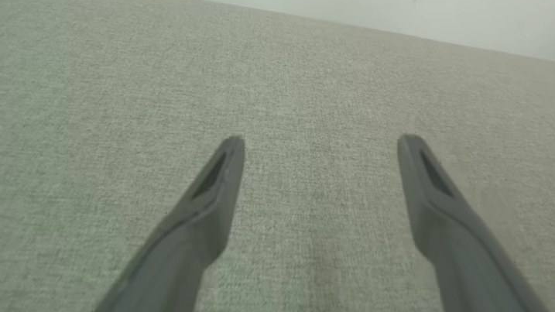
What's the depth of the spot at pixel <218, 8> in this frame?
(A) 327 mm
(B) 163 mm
A
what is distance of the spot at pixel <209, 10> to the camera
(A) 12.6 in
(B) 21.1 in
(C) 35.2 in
A
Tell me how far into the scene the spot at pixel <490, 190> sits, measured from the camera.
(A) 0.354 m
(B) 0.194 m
B
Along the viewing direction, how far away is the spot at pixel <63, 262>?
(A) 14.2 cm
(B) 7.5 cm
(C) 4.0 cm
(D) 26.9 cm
A
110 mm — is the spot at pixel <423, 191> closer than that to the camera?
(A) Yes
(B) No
A
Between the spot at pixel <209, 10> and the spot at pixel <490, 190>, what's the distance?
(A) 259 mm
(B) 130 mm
A
